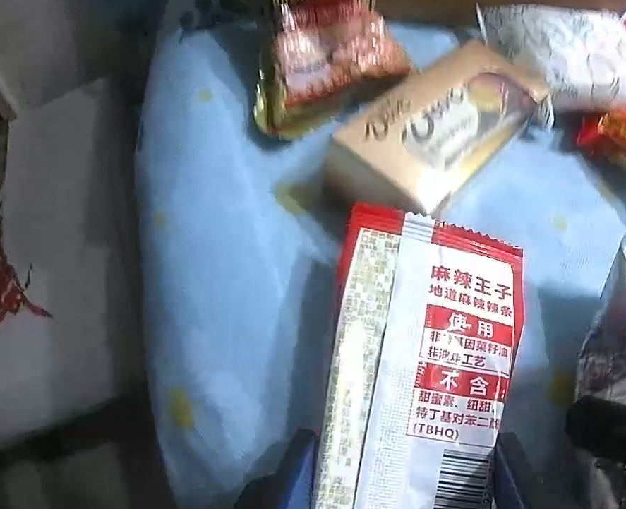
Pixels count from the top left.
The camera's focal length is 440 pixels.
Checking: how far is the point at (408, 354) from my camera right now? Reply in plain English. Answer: The z-distance from the camera to the point at (408, 354) is 109 mm.
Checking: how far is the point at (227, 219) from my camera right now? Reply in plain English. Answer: The z-distance from the camera to the point at (227, 219) is 161 mm.
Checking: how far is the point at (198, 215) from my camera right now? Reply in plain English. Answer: The z-distance from the camera to the point at (198, 215) is 161 mm.
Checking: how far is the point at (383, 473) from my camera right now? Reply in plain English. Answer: The z-distance from the camera to the point at (383, 473) is 96 mm.
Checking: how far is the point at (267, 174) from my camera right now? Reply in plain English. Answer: The z-distance from the camera to the point at (267, 174) is 171 mm.
